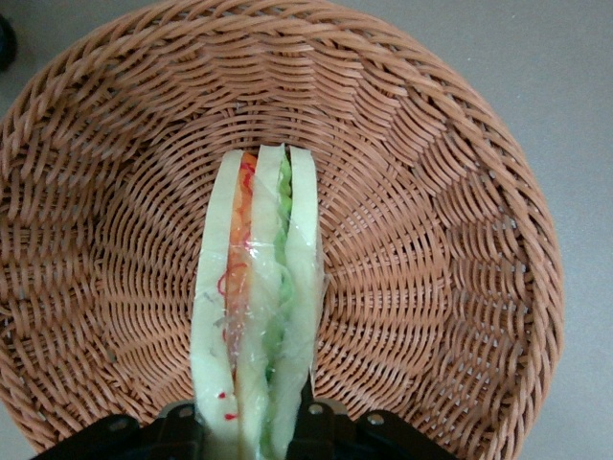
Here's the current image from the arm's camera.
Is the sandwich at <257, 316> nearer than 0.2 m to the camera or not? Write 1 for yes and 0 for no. 1
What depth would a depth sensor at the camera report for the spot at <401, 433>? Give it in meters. 0.102 m
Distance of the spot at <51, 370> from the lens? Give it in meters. 0.214 m
